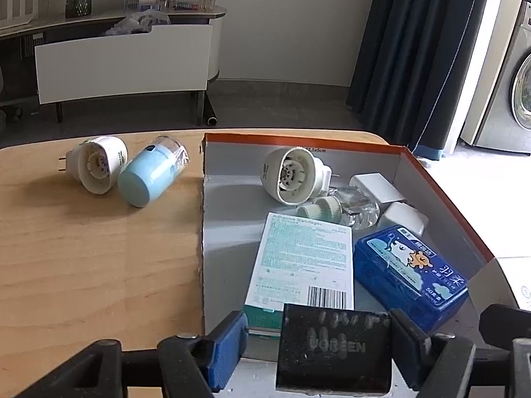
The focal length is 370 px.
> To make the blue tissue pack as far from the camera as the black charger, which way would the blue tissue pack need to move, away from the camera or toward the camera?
Toward the camera
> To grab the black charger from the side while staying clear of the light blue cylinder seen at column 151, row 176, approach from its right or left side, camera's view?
Right
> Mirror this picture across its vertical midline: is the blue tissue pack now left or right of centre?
Left
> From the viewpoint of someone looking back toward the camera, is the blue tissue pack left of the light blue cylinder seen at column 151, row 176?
Yes
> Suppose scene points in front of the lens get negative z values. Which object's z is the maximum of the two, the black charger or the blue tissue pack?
The black charger
